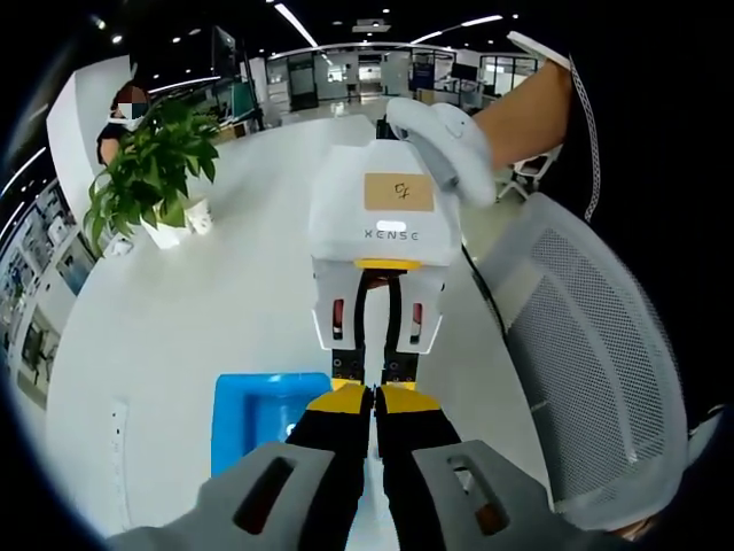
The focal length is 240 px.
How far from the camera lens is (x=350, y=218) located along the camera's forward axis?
0.09 metres

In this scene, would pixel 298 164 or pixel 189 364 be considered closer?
pixel 189 364

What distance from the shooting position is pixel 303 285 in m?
0.35

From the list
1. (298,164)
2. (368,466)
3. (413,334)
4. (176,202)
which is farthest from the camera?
(298,164)

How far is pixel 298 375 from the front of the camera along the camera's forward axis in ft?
0.66

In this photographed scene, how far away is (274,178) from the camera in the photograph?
62.9 cm

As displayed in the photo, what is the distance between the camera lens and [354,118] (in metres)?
1.23

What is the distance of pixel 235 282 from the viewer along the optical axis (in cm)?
35.3

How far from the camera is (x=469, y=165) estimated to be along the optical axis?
8.2cm

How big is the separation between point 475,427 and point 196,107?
6668mm

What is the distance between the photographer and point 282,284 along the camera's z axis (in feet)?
1.14

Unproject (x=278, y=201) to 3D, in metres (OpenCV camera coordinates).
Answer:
(-0.223, -0.182, 0.528)

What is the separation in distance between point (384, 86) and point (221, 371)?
585.2 centimetres

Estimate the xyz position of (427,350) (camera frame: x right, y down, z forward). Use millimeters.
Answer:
(37, 49, 154)

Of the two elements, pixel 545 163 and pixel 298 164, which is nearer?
pixel 298 164

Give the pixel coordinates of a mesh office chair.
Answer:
(596, 367)

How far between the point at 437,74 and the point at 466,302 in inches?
223.01

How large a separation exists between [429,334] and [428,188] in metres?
0.10
